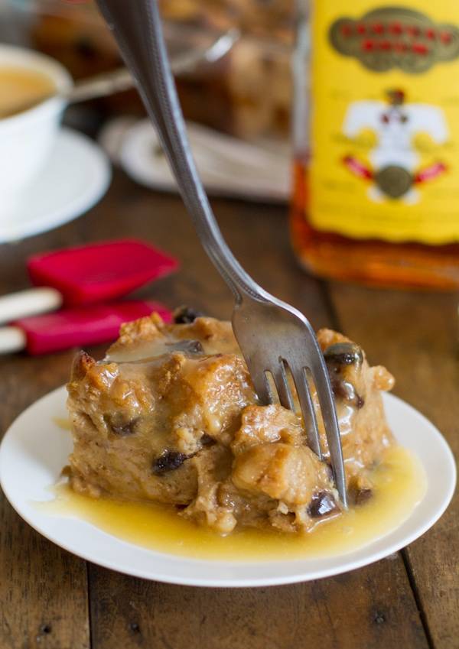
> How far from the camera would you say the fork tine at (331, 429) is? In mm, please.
460 millimeters
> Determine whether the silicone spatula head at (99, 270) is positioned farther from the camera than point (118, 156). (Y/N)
N
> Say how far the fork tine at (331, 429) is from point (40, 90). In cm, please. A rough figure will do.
26 centimeters
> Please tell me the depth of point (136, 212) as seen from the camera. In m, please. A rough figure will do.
0.69 meters
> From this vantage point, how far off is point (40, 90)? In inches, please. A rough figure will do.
26 inches
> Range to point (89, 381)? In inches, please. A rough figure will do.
18 inches
